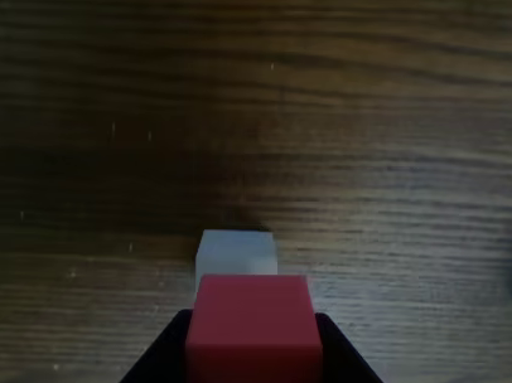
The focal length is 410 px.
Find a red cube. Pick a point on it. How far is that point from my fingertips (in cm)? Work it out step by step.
Where the fingertips would meet: at (249, 338), depth ≈ 9.6 cm
Red cube: at (252, 345), depth ≈ 7.8 cm
Forward = object depth - fingertip depth = 7.8 - 9.6 = -1.8 cm
Right of the fingertips ≈ 0.1 cm
Down from the fingertips ≈ -0.5 cm
Distance = √(forward² + right² + down²) = √((-1.8)² + 0.1² + (-0.5)²) = 1.9 cm
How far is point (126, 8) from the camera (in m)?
0.139
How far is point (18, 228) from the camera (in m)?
0.154
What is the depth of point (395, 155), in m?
0.151
